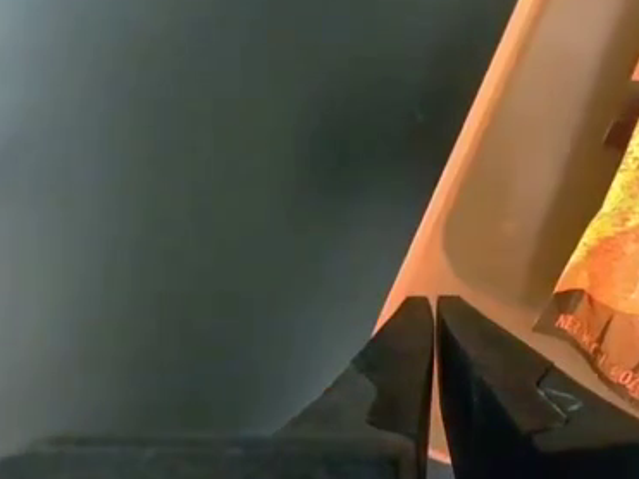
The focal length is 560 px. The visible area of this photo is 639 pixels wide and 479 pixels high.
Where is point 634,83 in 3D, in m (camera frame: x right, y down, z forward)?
(0.070, -0.035, 0.116)

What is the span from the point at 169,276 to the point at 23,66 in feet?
0.254

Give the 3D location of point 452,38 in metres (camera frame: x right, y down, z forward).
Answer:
(0.034, -0.052, 0.140)

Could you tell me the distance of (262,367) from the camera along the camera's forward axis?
192 mm

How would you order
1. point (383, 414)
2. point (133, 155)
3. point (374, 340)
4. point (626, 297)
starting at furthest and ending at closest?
point (133, 155) → point (626, 297) → point (374, 340) → point (383, 414)

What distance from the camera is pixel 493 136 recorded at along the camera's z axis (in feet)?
0.470

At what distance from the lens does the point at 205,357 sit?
197mm

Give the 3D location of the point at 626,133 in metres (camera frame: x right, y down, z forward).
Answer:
(0.071, -0.025, 0.122)

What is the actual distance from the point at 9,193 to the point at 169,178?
0.194ft

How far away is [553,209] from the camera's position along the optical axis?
13.8 centimetres

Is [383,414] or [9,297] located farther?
[9,297]

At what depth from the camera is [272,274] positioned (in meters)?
0.179

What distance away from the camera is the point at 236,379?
0.646 feet

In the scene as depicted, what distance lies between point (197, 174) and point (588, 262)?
11.4 centimetres

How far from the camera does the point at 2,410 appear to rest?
0.761 ft

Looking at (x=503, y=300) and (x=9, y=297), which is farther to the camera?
(x=9, y=297)

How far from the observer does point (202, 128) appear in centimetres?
16.8

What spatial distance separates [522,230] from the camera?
0.143m

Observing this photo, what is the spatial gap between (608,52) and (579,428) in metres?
0.100

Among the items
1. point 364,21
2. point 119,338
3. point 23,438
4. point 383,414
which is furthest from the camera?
point 23,438

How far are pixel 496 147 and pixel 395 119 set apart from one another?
0.029 metres

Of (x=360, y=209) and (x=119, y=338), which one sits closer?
(x=360, y=209)
